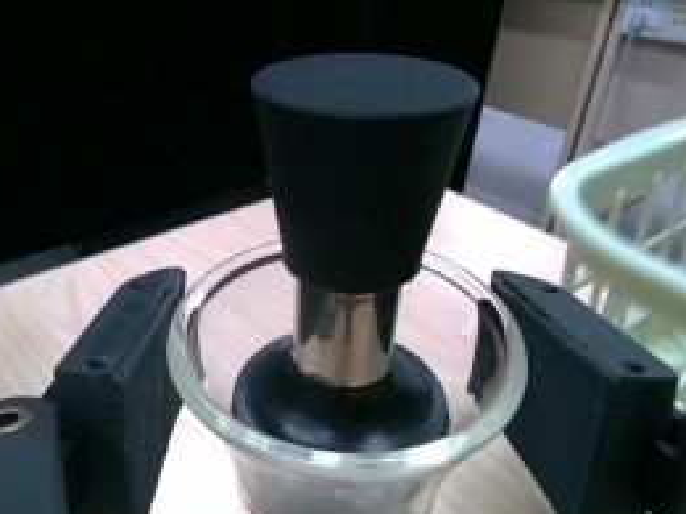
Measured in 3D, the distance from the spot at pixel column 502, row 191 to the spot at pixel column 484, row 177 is 11 cm.
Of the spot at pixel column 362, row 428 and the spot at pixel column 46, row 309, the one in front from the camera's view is the spot at pixel column 362, row 428.
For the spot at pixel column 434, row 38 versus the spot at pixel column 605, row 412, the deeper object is the spot at pixel column 434, row 38.
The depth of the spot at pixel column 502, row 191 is 206 cm.
